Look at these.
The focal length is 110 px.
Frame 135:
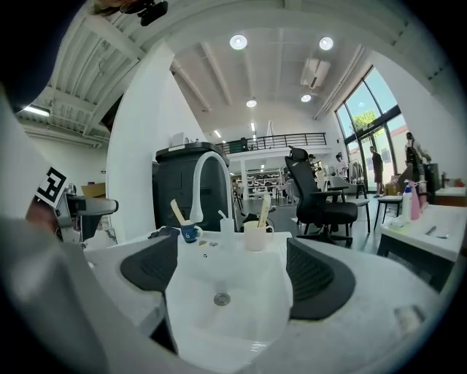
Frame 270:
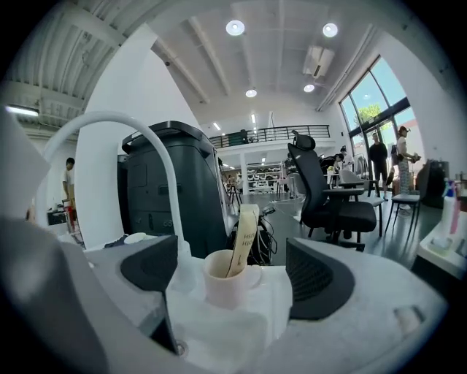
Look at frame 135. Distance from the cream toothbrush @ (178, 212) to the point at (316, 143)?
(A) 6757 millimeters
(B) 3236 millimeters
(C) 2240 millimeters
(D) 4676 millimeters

(A) 6757 millimeters

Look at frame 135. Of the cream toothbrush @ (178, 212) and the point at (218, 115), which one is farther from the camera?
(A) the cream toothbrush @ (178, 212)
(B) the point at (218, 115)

(B) the point at (218, 115)

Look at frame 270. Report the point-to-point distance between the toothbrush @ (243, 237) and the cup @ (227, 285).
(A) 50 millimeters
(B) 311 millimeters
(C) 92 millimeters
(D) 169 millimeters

(C) 92 millimeters

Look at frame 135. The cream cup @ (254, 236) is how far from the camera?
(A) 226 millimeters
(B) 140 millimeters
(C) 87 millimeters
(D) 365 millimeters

(D) 365 millimeters

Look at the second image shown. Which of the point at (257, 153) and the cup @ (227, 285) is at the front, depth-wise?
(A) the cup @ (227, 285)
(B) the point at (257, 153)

(A) the cup @ (227, 285)

